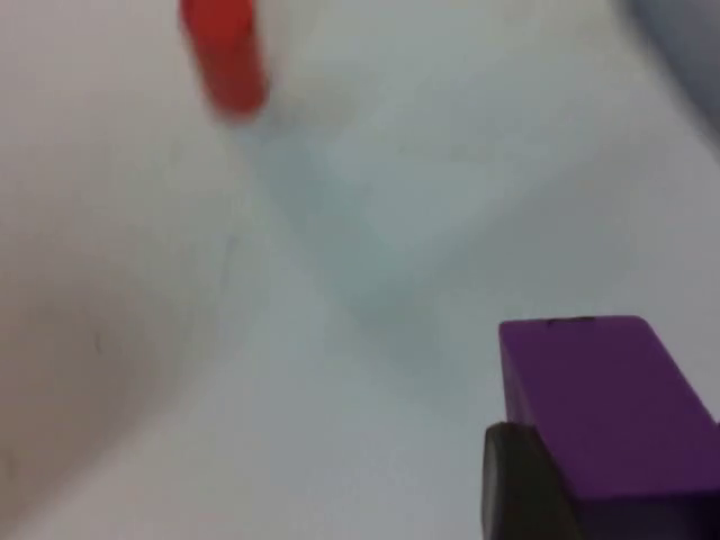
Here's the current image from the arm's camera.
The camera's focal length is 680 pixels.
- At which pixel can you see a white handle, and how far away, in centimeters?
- Not in view.
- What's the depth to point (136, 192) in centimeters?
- Roughly 30.3 cm.
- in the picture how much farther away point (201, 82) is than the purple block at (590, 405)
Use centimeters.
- Roughly 20.0 cm.
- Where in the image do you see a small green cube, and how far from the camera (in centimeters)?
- Not in frame.
